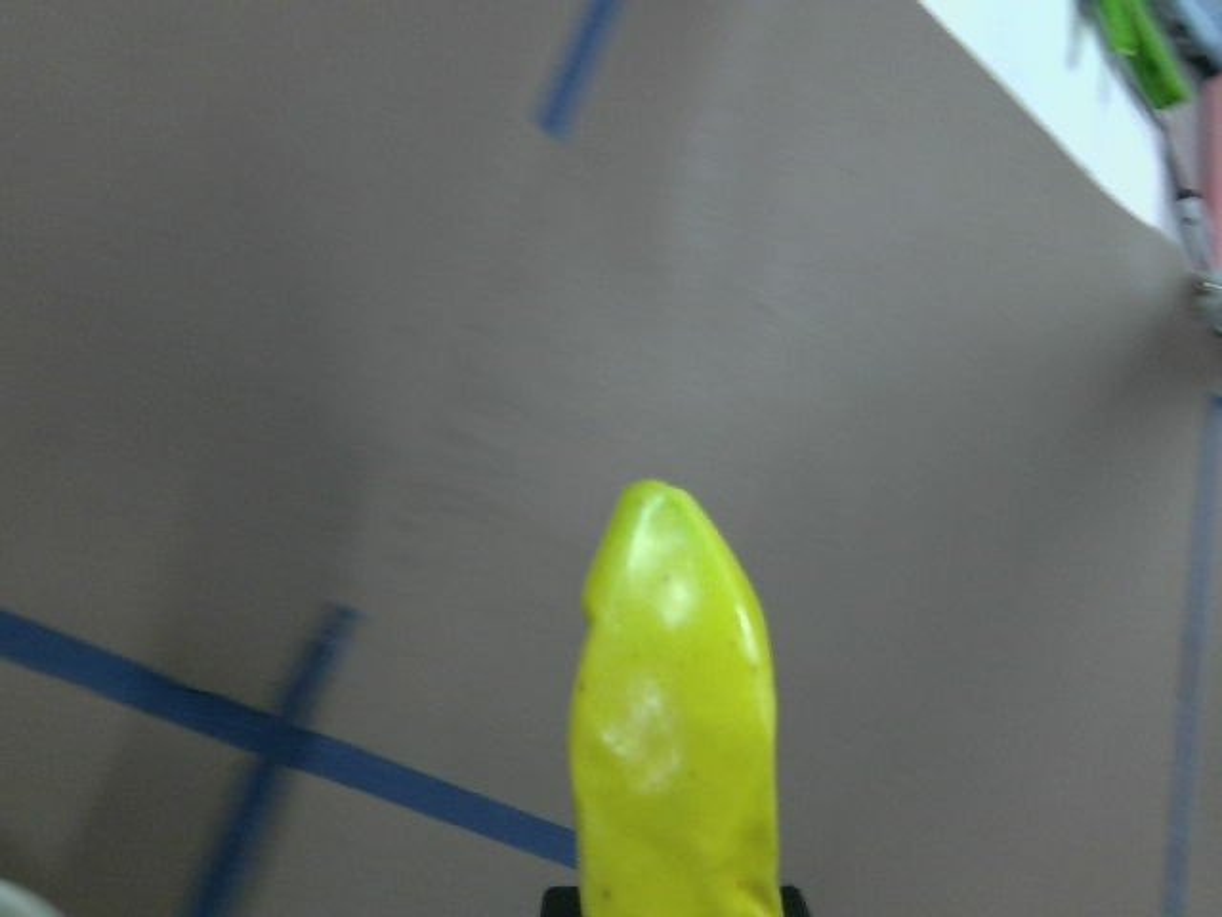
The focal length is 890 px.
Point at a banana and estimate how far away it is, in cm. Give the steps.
Position in the image: (673, 726)
Edge pixels: (574, 702), (774, 697)
Size in pixels = √((774 − 574)² + (702 − 697)²) = 200 px
True size ≈ 2.9 cm
Distance = focal length × true size / size in pixels = 890 × 2.9 / 200 = 12.9 cm
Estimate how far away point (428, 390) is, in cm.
26.2
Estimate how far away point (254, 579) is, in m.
0.23
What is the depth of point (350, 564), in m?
0.24
